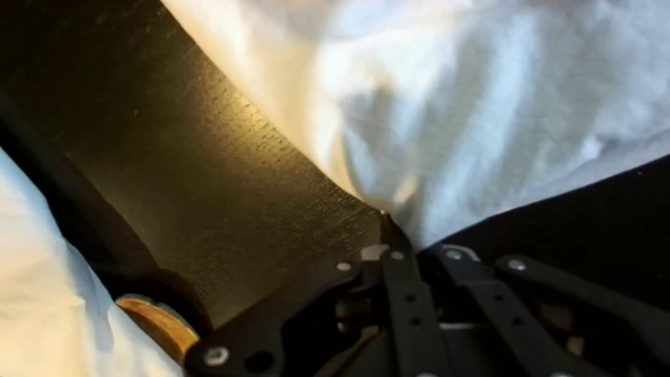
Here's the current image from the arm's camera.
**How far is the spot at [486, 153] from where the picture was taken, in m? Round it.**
Around 0.13 m.

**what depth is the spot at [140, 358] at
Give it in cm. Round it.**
Around 26 cm.

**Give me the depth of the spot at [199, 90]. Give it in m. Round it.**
Around 0.18 m.

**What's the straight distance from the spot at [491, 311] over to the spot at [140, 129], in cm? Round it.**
Around 18 cm.

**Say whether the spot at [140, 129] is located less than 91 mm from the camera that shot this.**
No.

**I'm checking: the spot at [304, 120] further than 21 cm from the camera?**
No.

